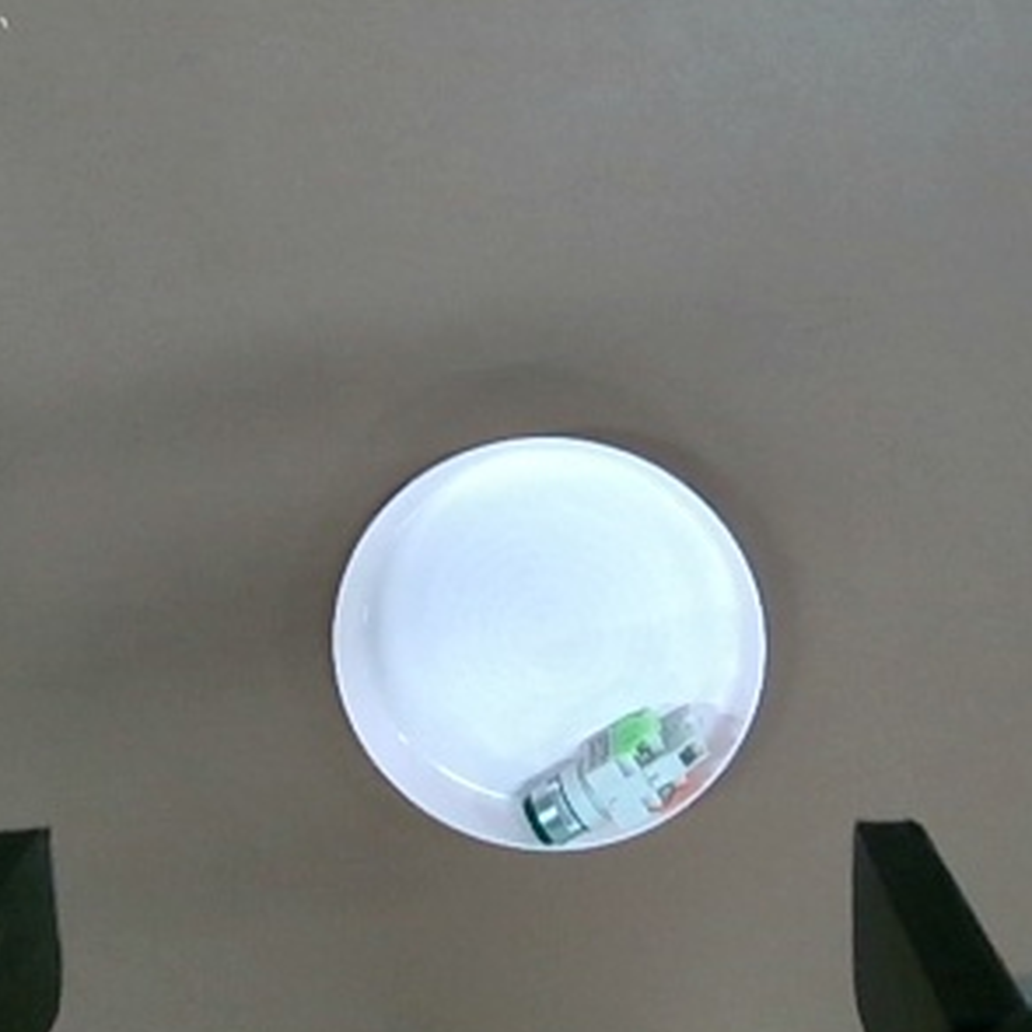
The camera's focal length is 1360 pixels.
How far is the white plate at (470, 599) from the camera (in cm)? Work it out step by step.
Real span ~ 18.2 cm
Edges: (344, 707), (742, 563)
Span in the image = sqrt((742 - 344)**2 + (707 - 563)**2) = 423 px
Depth = focal length * real span / span in the image = 1360 * 18.2 / 423 = 58.5 cm
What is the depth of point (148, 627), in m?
0.601
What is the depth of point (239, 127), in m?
0.566
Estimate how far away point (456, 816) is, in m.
0.589
